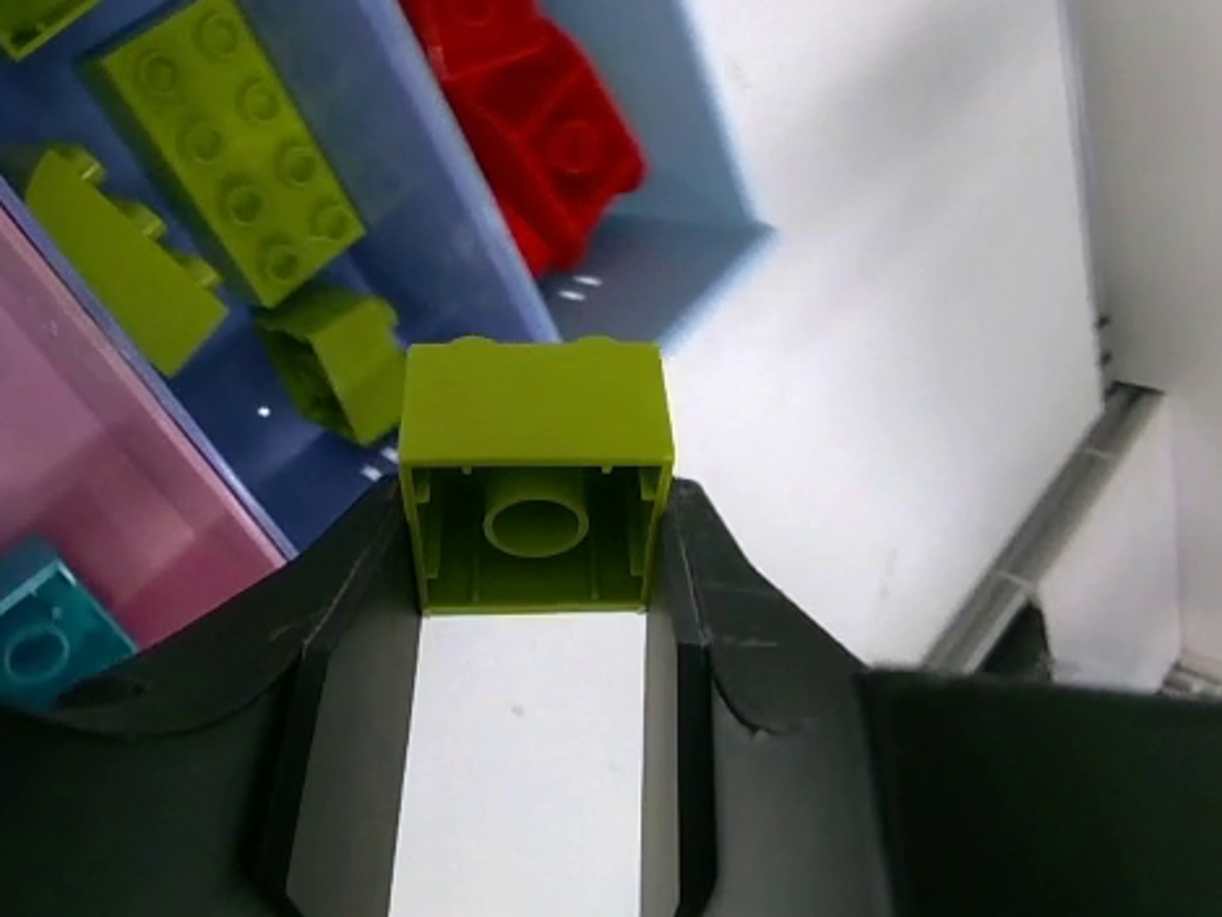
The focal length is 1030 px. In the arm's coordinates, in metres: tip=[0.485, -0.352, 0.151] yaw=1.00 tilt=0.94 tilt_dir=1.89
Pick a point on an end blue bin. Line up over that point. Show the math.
End blue bin: pixel (668, 97)
Where the gripper would land: (516, 504)
Offset right in the picture ~ 0.108 m
Offset up in the picture ~ 0.067 m
Picture right, in the arm's axes = (cos(yaw), sin(yaw)) = (cos(1.00), sin(1.00)) = (0.540, 0.841)
Picture up, in the arm's axes = (-sin(yaw), cos(yaw)) = (-0.841, 0.540)
Move = offset right * picture right + offset up * picture up = 0.108 * (0.540, 0.841) + 0.067 * (-0.841, 0.540) = (0.002, 0.127) m
New position = tip + move = (0.485, -0.352) + (0.002, 0.127) = (0.487, -0.225) m
Length of the move = sqrt(0.002**2 + 0.127**2) = 0.127 m
Lined up before the move (within 0.02 m)? 0.127 >= 0.02, so no
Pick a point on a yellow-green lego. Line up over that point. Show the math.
Yellow-green lego: pixel (535, 438)
Where the gripper would land: (516, 504)
Offset right in the picture ~ -0.013 m
Offset up in the picture ~ 0.015 m
Picture right, in the arm's axes = (cos(yaw), sin(yaw)) = (cos(1.00), sin(1.00)) = (0.540, 0.841)
Picture up, in the arm's axes = (-sin(yaw), cos(yaw)) = (-0.841, 0.540)
Move = offset right * picture right + offset up * picture up = -0.013 * (0.540, 0.841) + 0.015 * (-0.841, 0.540) = (-0.020, -0.003) m
New position = tip + move = (0.485, -0.352) + (-0.020, -0.003) = (0.465, -0.355) m
Length of the move = sqrt((-0.020)**2 + (-0.003)**2) = 0.02022 m
Lined up before the move (within 0.02 m)? 0.02022 >= 0.02, so no
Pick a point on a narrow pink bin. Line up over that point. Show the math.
Narrow pink bin: pixel (40, 410)
Where the gripper would land: (516, 504)
Offset right in the picture ~ -0.032 m
Offset up in the picture ~ -0.005 m (as if seen from straight overhead; perspective puts the point's pixel above the landing spot)
Picture right, in the arm's axes = (cos(yaw), sin(yaw)) = (cos(1.00), sin(1.00)) = (0.540, 0.841)
Picture up, in the arm's axes = (-sin(yaw), cos(yaw)) = (-0.841, 0.540)
Move = offset right * picture right + offset up * picture up = -0.032 * (0.540, 0.841) + (-0.005) * (-0.841, 0.540) = (-0.013, -0.030) m
New position = tip + move = (0.485, -0.352) + (-0.013, -0.030) = (0.472, -0.382) m
Length of the move = sqrt((-0.013)**2 + (-0.030)**2) = 0.033 m
Lined up before the move (within 0.02 m)? 0.033 >= 0.02, so no
